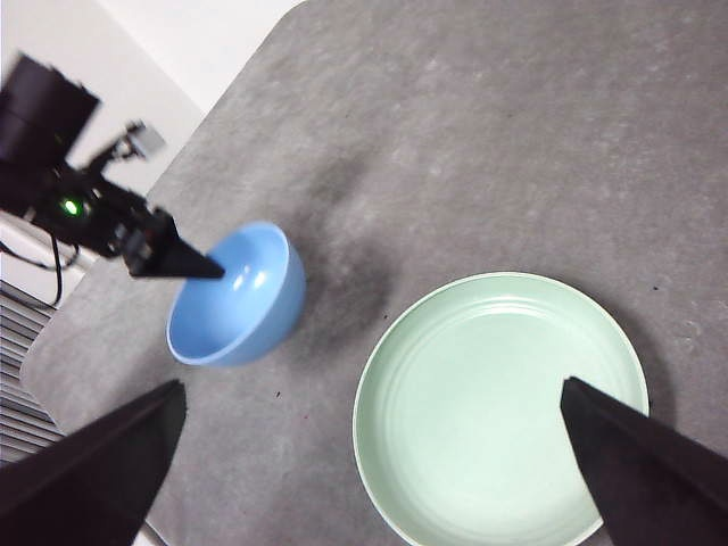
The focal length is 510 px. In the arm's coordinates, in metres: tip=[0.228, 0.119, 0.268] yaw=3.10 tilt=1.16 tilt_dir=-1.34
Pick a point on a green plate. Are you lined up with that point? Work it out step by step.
Green plate: pixel (466, 461)
Going straight down, the gripper lands: below the picture
Gap right in the picture ≈ -0.064 m
Gap up in the picture ≈ 0.073 m
Picture right, in the arm's axes = (cos(yaw), sin(yaw)) = (cos(3.10), sin(3.10)) = (-0.999, 0.042)
Picture up, in the arm's axes = (-sin(yaw), cos(yaw)) = (-0.042, -0.999)
Move = gap right × picture right + gap up × picture up = -0.064 × (-0.999, 0.042) + 0.073 × (-0.042, -0.999) = (0.061, -0.076) m
Goal = tip + move = (0.228, 0.119) + (0.061, -0.076) = (0.289, 0.043) m
Distance to move = √(0.061² + (-0.076)²) = 0.097 m
Lined up (within 0.02 m)? 0.097 ≥ 0.02, so no
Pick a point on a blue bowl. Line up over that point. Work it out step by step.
Blue bowl: pixel (225, 321)
Going straight down, the gripper lands: below the picture
Gap right in the picture ≈ -0.272 m
Gap up in the picture ≈ 0.228 m
Picture right, in the arm's axes = (cos(yaw), sin(yaw)) = (cos(3.10), sin(3.10)) = (-0.999, 0.042)
Picture up, in the arm's axes = (-sin(yaw), cos(yaw)) = (-0.042, -0.999)
Move = gap right × picture right + gap up × picture up = -0.272 × (-0.999, 0.042) + 0.228 × (-0.042, -0.999) = (0.262, -0.239) m
Goal = tip + move = (0.228, 0.119) + (0.262, -0.239) = (0.490, -0.120) m
Distance to move = √(0.262² + (-0.239)²) = 0.355 m
Lined up to begin with (within 0.02 m)? 0.355 ≥ 0.02, so no
